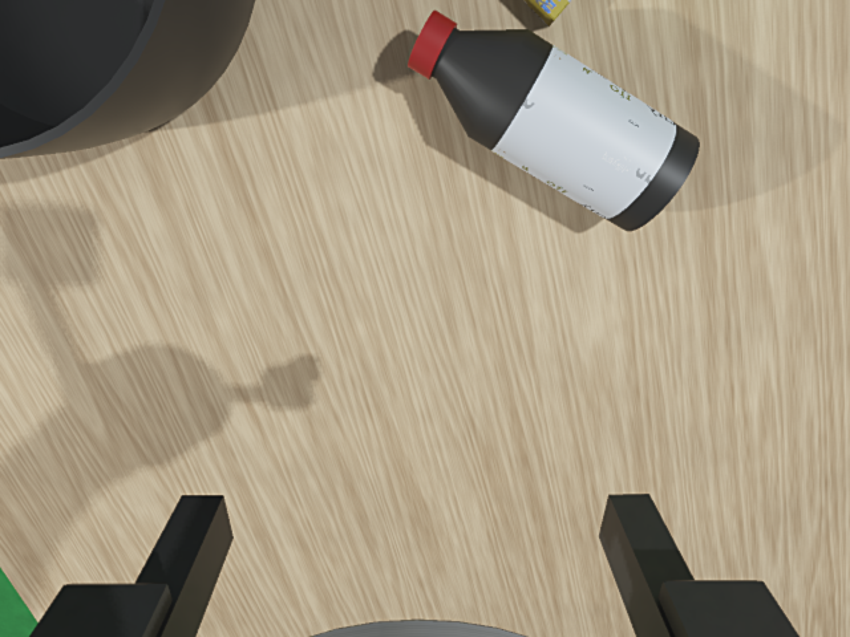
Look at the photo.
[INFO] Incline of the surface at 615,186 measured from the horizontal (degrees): 28
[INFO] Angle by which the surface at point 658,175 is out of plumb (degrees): 88
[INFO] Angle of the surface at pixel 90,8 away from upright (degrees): 90
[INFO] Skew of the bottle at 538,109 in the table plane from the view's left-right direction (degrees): 29
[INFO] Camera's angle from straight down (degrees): 21
